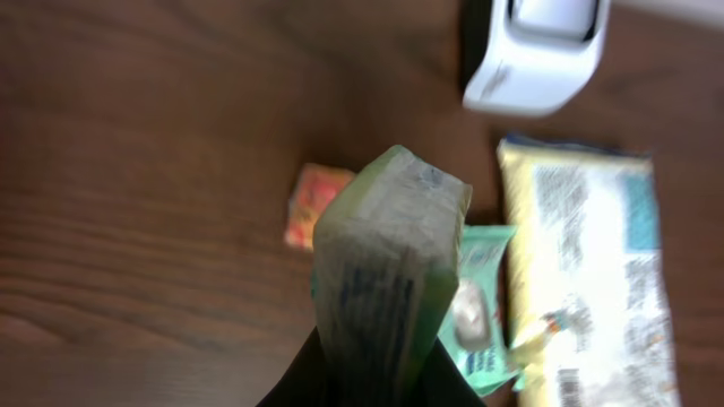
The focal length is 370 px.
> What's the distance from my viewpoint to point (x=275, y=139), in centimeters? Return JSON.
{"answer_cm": 26.5}
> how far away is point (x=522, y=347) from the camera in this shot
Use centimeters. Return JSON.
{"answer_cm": 24.7}
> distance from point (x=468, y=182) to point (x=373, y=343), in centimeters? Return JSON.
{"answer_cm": 24.5}
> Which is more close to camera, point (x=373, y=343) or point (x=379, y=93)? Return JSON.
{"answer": "point (x=373, y=343)"}
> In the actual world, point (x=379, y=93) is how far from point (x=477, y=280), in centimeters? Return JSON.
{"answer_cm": 15.8}
